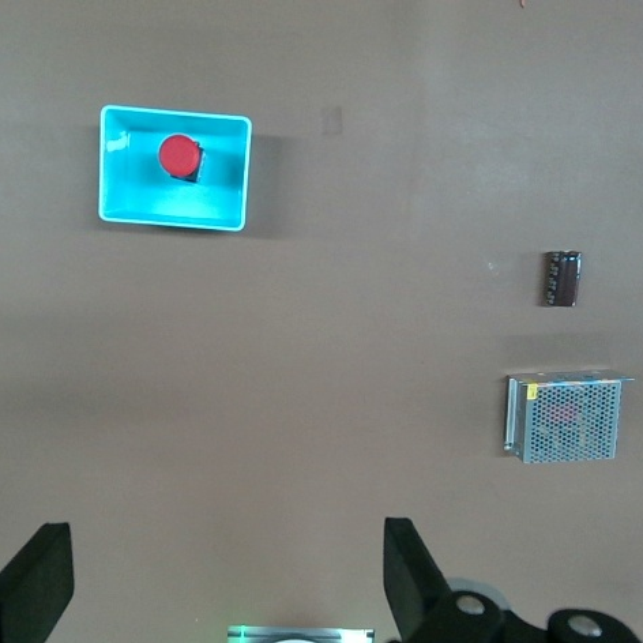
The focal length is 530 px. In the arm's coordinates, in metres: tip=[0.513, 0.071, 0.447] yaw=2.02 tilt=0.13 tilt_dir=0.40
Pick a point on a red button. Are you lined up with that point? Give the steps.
Red button: pixel (180, 150)
Going straight down, the gripper lands at: (257, 301)
Gap right in the image ≈ -0.068 m
Gap up in the image ≈ 0.159 m
Image right, in the arm's axes = (cos(yaw), sin(yaw)) = (cos(2.02), sin(2.02)) = (-0.434, 0.901)
Image up, in the arm's axes = (-sin(yaw), cos(yaw)) = (-0.901, -0.434)
Move = gap right × image right + gap up × image up = -0.068 × (-0.434, 0.901) + 0.159 × (-0.901, -0.434) = (-0.114, -0.130) m
New position = tip + move = (0.513, 0.071) + (-0.114, -0.130) = (0.399, -0.059) m
Length of the move = √((-0.114)² + (-0.130)²) = 0.173 m
Lined up (within 0.02 m)? 0.173 ≥ 0.02, so no
